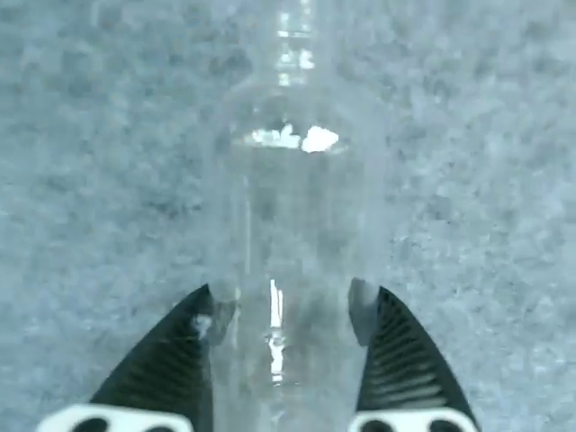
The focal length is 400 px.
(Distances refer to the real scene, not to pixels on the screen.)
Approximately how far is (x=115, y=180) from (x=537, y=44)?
0.120 metres

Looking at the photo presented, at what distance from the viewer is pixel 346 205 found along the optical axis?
0.113m

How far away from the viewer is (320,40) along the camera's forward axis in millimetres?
105

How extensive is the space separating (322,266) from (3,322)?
0.353 ft

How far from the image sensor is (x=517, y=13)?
0.337 ft

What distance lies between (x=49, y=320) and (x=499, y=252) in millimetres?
145

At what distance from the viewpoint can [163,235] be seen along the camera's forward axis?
12.3cm

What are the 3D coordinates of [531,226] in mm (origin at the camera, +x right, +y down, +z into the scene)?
(69, 3, 120)

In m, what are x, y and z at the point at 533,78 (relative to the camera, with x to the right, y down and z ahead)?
(0.062, -0.036, 0.107)

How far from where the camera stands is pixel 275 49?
4.15 inches

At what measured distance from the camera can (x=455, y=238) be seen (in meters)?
0.122

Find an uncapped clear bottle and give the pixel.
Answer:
[290,207]

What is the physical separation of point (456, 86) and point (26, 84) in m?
0.115

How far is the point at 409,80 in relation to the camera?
0.353 ft

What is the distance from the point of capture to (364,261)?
0.387 feet
